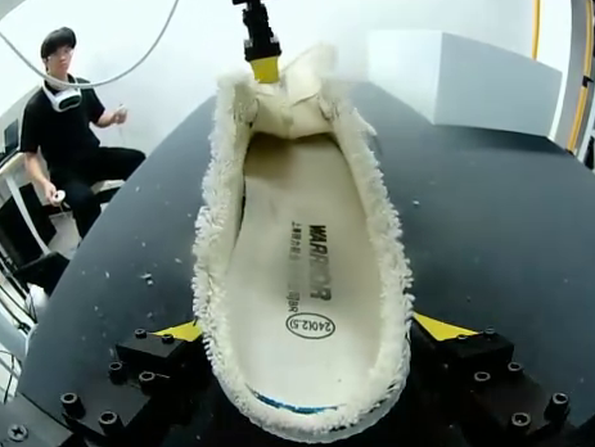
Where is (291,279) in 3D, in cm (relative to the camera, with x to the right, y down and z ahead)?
(-0.3, 2.4, 11.3)

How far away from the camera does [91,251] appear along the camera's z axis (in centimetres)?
18.0

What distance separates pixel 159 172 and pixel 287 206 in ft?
0.662

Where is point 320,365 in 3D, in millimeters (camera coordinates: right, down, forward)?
(7, 47, 81)

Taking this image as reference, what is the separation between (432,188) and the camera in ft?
0.688

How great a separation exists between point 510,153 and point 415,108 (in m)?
0.180

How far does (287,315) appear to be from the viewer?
0.099m

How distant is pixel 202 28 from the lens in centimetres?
103.8

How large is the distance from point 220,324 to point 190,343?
13mm

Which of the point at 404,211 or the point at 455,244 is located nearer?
the point at 455,244

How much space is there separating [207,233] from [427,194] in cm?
17.4

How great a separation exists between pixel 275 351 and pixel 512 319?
0.413 ft

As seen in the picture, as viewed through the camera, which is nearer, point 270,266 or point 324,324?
point 324,324

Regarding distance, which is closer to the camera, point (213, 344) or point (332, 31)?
point (213, 344)

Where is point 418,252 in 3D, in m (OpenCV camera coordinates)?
(0.074, 0.018, 0.155)

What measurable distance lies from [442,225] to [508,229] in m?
0.059

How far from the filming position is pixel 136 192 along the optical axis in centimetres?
24.6

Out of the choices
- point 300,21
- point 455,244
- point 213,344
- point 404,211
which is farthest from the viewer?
point 300,21

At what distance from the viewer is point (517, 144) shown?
294mm

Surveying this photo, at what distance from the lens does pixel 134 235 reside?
0.190 meters

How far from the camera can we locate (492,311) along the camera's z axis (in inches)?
4.48

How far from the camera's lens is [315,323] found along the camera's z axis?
96 millimetres

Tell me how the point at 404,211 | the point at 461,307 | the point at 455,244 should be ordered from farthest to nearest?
the point at 404,211
the point at 455,244
the point at 461,307
